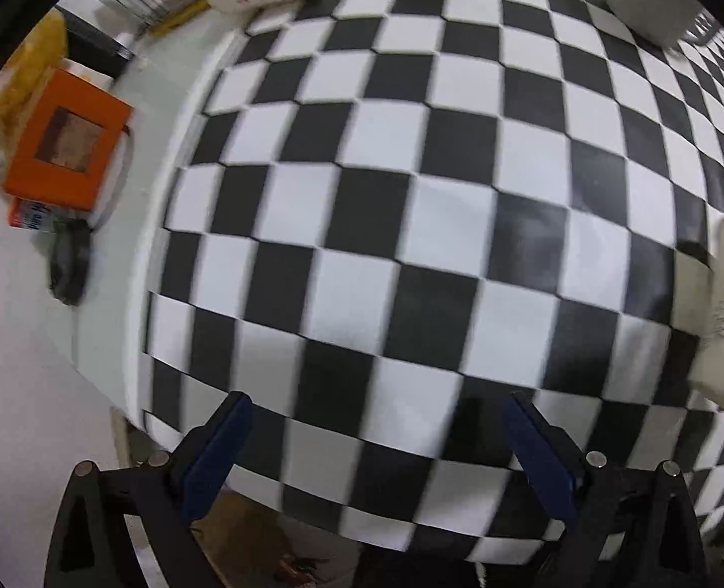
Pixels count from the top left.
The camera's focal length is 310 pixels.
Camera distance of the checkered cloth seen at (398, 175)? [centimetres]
It's about 13.7 centimetres away.

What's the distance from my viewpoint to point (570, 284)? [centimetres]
Maybe 11.7 centimetres.

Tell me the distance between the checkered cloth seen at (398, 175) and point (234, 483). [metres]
0.196 metres

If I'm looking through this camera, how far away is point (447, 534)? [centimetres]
Maybe 12.2 centimetres.

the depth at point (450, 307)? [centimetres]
I'd estimate 13.0 centimetres.

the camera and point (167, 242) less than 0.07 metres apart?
No

